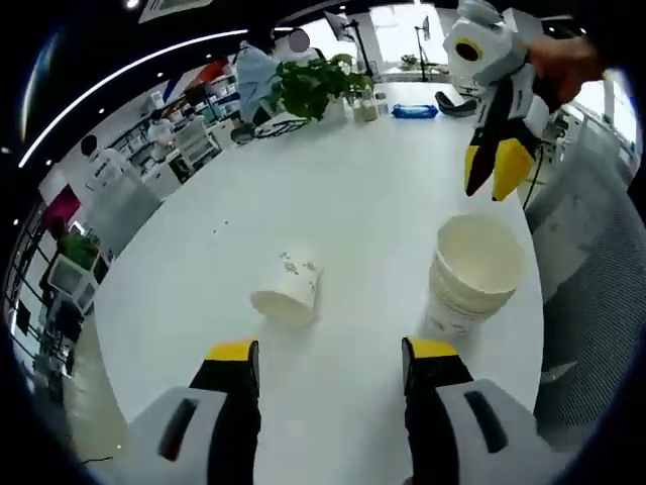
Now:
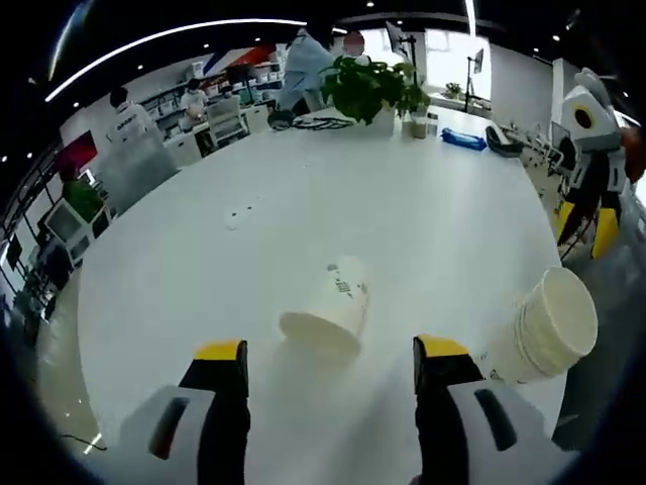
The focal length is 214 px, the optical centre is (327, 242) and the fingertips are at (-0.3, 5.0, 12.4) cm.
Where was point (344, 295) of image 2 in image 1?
[291, 273]
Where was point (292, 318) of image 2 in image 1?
[258, 297]
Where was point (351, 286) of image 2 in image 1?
[297, 265]
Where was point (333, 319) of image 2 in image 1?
[284, 292]
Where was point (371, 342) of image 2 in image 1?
[328, 312]
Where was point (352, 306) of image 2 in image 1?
[299, 281]
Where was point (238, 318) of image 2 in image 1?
[232, 319]
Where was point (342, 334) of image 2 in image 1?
[294, 303]
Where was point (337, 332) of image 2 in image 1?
[290, 302]
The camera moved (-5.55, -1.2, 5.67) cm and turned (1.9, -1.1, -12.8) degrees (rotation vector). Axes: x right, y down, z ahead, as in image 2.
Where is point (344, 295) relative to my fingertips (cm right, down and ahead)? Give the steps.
Same point in image 1: (291, 273)
Lens distortion: small
Without the rotation = (291, 273) rotated by (-1.9, 1.1, 12.8) degrees = (288, 272)
Parallax in x = 288 - 344 = -56 px
Pixels from centre = 288 - 327 = -39 px
Depth = (focal length · move right - pixels from centre · move ahead) / parallax = (214 · (-5.55) - (-39) · 5.67) / (-56) = (-1187.7 - (-221.13)) / (-56) = -966.57 / (-56) = 17.3 cm
Right of the camera = (x - centre x) · depth / focal length = (344 - 327) · 17.3 / 214 = 1.4 cm
Down from the camera = (y - centre y) · depth / focal length = (295 - 242) · 17.3 / 214 = 4.3 cm
Offset = (right, down, depth) - fingertips = (1.4, 4.3, 17.3) - (-0.3, 5.0, 12.4) = (1.7, -0.7, 4.9) cm
If I closed now, would that point be between the fingertips? no
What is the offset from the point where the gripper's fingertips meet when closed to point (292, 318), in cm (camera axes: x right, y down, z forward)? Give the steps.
Same point in image 1: (258, 297)
Lens distortion: too large to triangulate
Depth ≈ 16.4 cm
Right of the camera ≈ -2.9 cm
Down from the camera ≈ 6.2 cm
Offset = (right, down, depth) - fingertips = (-2.9, 6.2, 16.4) - (-0.3, 5.0, 12.4) = (-2.6, 1.2, 4.0) cm
If I closed now, would that point be between the fingertips? no
